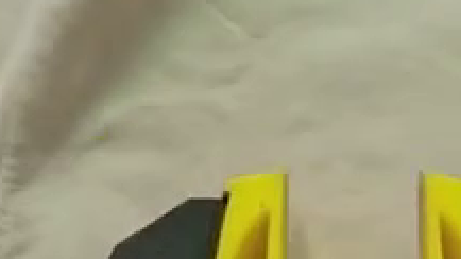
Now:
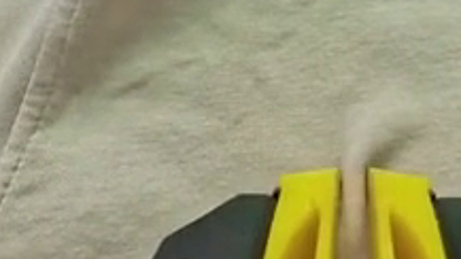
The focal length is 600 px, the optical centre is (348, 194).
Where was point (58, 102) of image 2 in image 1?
[33, 164]
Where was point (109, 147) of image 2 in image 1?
[89, 203]
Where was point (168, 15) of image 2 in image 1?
[131, 68]
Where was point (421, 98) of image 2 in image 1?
[372, 131]
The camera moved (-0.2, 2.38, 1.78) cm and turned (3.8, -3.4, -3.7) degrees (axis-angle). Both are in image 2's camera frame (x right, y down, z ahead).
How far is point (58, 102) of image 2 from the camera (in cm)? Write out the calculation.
Match in image 1: (33, 164)
Lens distortion: too large to triangulate
Depth ≈ 16.8 cm
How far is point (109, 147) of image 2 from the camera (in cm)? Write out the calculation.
Match in image 1: (89, 203)
Lens distortion: too large to triangulate
Depth ≈ 16.6 cm
